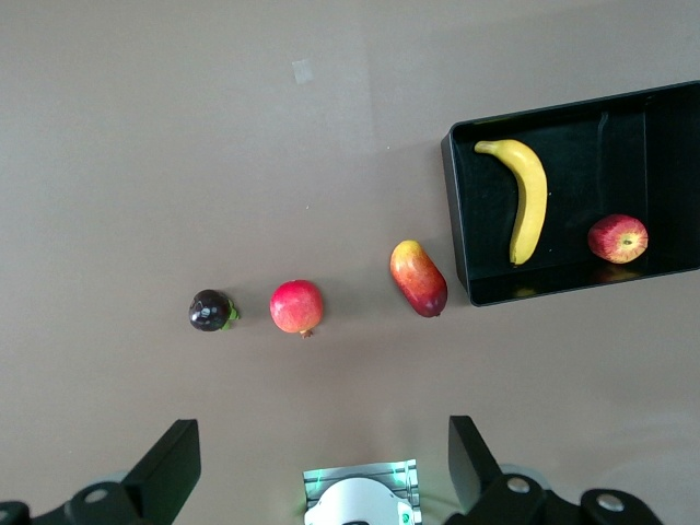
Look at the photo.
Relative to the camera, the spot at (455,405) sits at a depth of 27.9 inches.
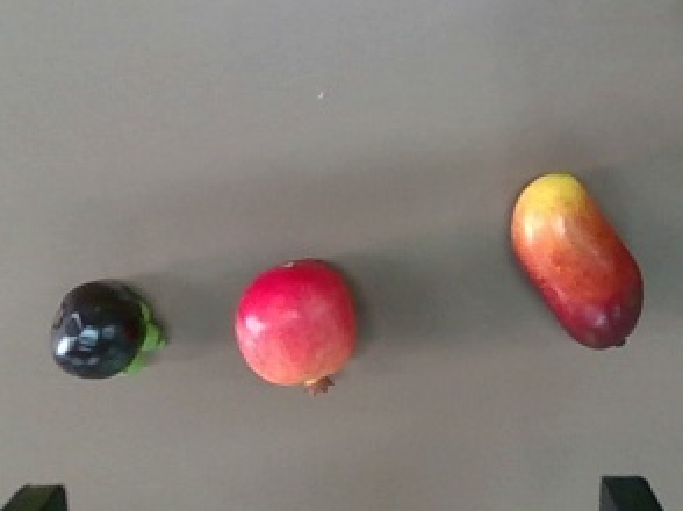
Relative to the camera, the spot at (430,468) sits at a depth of 26.2 inches.
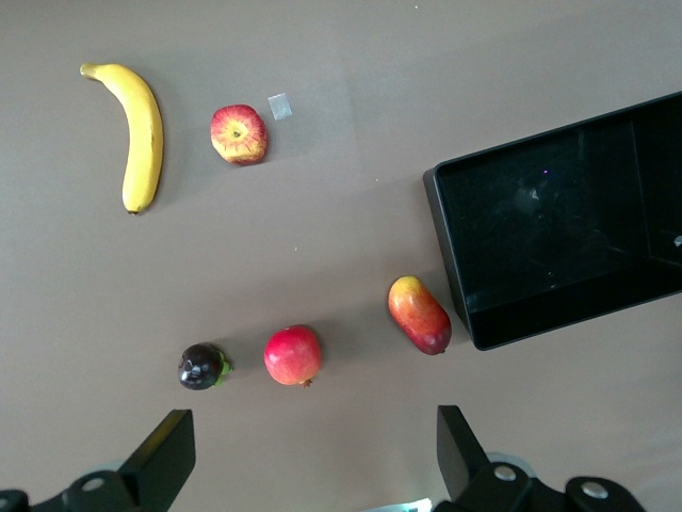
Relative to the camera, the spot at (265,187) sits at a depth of 22.2 inches.
